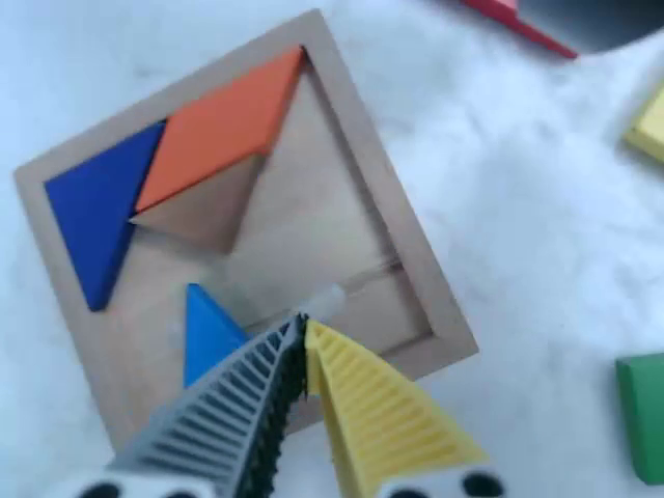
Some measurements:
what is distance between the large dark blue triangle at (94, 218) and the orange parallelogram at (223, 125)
5.3 centimeters.

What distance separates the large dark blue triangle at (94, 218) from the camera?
15.8 centimeters.

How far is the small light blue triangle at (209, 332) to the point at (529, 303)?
10.0 centimeters.

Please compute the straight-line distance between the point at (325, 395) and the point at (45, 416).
11.9 centimeters.

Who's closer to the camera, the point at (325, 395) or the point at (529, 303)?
The point at (325, 395).

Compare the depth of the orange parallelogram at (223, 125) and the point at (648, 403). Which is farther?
The orange parallelogram at (223, 125).

